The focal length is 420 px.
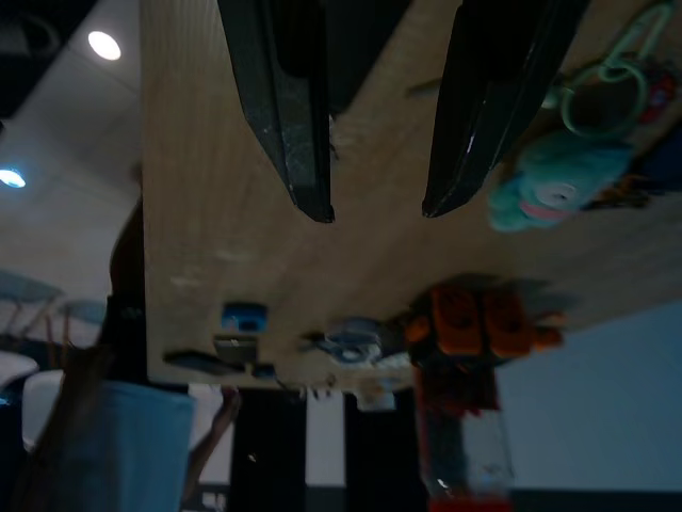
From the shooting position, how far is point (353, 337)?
2.126 feet

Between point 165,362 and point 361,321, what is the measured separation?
1.472ft

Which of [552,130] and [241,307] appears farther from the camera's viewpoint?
[241,307]

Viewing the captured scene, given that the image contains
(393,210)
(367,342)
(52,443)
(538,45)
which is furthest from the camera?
(52,443)

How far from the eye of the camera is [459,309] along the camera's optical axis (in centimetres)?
50.6

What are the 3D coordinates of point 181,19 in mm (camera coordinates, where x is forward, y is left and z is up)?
(210, 81, 122)

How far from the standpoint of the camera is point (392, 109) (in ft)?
0.856

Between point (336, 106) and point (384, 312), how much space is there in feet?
1.291

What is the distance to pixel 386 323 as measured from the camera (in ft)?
2.144

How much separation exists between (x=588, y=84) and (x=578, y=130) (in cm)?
2.6

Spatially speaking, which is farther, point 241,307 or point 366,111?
point 241,307

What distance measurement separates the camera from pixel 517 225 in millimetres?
312

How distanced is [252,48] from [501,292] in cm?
54.3

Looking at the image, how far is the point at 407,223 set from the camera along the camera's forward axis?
0.387 m

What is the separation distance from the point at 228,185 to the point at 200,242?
0.104m

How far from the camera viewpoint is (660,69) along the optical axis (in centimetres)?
23.7

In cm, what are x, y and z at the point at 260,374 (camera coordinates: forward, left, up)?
(95.1, 18.5, -25.1)

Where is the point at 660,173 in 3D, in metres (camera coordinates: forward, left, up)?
(0.319, -0.242, 0.069)

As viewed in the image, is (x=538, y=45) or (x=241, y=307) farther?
(x=241, y=307)

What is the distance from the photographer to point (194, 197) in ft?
1.141

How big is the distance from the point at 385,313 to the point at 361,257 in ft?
0.618

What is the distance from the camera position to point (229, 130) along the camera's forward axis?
282mm

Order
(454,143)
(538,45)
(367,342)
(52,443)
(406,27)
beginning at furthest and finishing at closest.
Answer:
1. (52,443)
2. (367,342)
3. (406,27)
4. (454,143)
5. (538,45)
